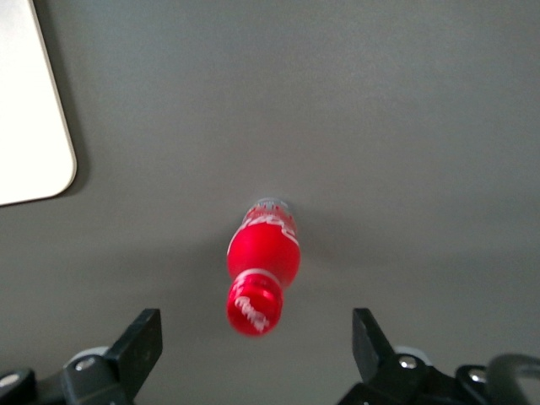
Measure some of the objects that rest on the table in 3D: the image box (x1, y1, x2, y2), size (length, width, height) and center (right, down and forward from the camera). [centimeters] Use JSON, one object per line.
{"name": "red soda bottle", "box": [227, 198, 300, 336], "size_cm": [4.6, 4.2, 17.0], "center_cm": [-0.3, 2.8, 24.0]}

